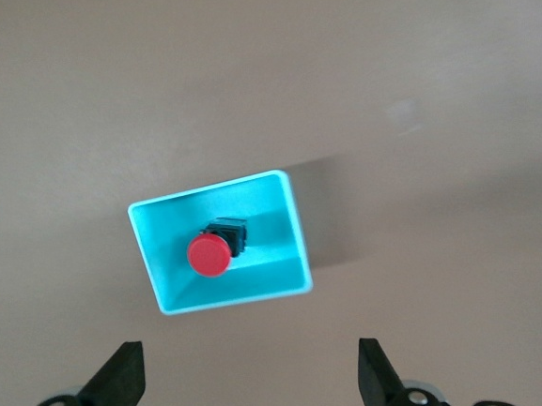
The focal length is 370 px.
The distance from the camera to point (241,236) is 14.0 inches.
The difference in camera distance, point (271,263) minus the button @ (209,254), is 3.1 inches.
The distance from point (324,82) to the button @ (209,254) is 7.5 inches.
